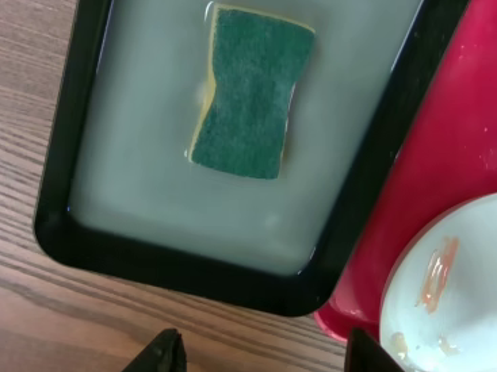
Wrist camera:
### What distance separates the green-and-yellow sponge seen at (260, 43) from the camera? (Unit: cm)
The green-and-yellow sponge seen at (260, 43) sits about 23.2 centimetres away.

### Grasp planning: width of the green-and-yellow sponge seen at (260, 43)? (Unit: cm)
Around 4.7 centimetres, I'd say.

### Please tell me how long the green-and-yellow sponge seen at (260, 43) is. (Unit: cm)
Somewhere around 8.8 centimetres.

